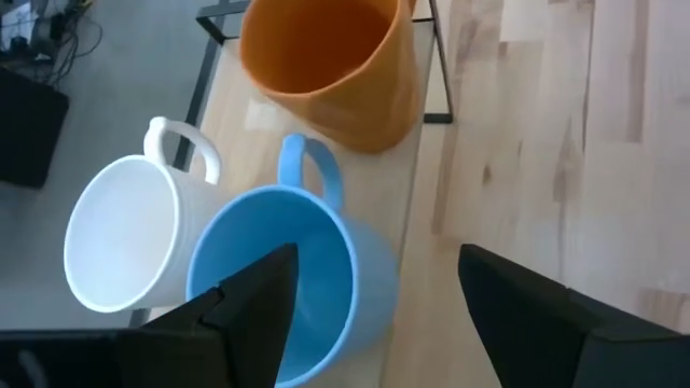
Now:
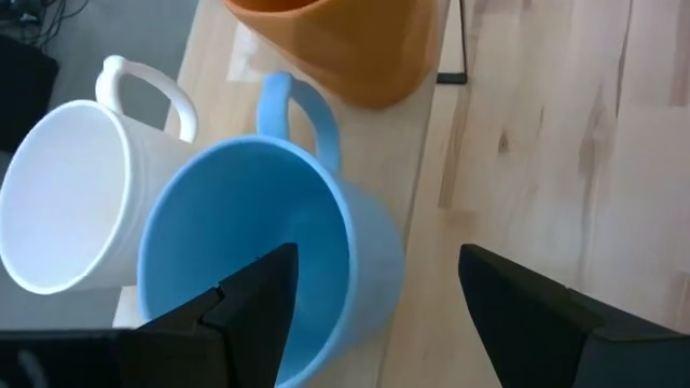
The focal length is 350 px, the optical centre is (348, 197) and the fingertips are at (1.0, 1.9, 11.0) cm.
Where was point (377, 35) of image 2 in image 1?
[372, 104]
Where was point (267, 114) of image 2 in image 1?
[287, 168]
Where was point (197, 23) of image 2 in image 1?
[218, 80]
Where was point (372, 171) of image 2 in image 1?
[370, 206]
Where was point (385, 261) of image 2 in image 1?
[382, 281]
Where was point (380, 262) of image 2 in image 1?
[378, 282]
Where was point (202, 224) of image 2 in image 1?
[234, 256]
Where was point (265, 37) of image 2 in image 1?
[286, 108]
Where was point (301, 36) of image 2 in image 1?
[314, 109]
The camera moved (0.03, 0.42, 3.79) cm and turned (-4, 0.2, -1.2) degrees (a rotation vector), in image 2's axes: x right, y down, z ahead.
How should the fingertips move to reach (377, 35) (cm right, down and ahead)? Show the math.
Match in image 1: (372, 104)
Lens distortion: small
Without the rotation = (372, 104) rotated by (4, -0.2, 1.2) degrees = (374, 78)
Parallax in y = 78 - 35 = 43 px
Pixels from centre = 78 - 197 = -119 px
Depth = (focal length * move down - pixels from centre * move ahead) / parallax = (350 * 0.42 - (-119) * 3.79) / 43 = (147 - (-451.01)) / 43 = 598.01 / 43 = 13.9 cm
Right of the camera = (x - centre x) * depth / focal length = (377 - 348) * 13.9 / 350 = 1.2 cm
Down from the camera = (y - centre y) * depth / focal length = (35 - 197) * 13.9 / 350 = -6.4 cm
From the fingertips = (right, down, depth) - fingertips = (1.2, -6.4, 13.9) - (1.0, 1.9, 11.0) = (0.2, -8.3, 2.9) cm
Between the fingers? no
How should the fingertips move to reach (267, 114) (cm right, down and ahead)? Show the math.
Match in image 1: (287, 168)
Lens distortion: small
Without the rotation = (287, 168) rotated by (4, -0.2, 1.2) degrees = (286, 142)
Parallax in y = 142 - 114 = 28 px
Pixels from centre = 142 - 197 = -55 px
Depth = (focal length * move down - pixels from centre * move ahead) / parallax = (350 * 0.42 - (-55) * 3.79) / 28 = (147 - (-208.45)) / 28 = 355.45 / 28 = 12.7 cm
Right of the camera = (x - centre x) * depth / focal length = (267 - 348) * 12.7 / 350 = -2.9 cm
Down from the camera = (y - centre y) * depth / focal length = (114 - 197) * 12.7 / 350 = -3.0 cm
From the fingertips = (right, down, depth) - fingertips = (-2.9, -3.0, 12.7) - (1.0, 1.9, 11.0) = (-3.9, -4.9, 1.7) cm
Between the fingers? no
